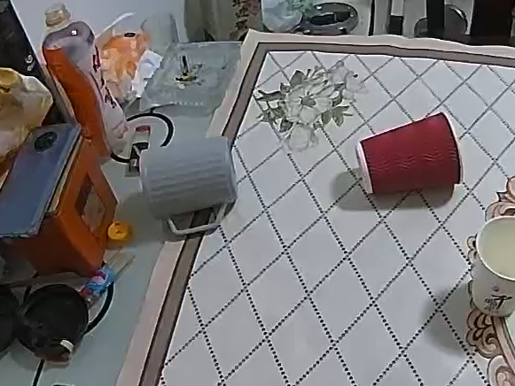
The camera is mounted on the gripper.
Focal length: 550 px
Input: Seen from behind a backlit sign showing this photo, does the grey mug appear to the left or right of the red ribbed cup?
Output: right
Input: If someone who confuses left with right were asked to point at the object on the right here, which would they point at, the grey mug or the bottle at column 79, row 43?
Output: the bottle
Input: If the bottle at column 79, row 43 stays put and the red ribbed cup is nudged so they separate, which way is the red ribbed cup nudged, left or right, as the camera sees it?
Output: right
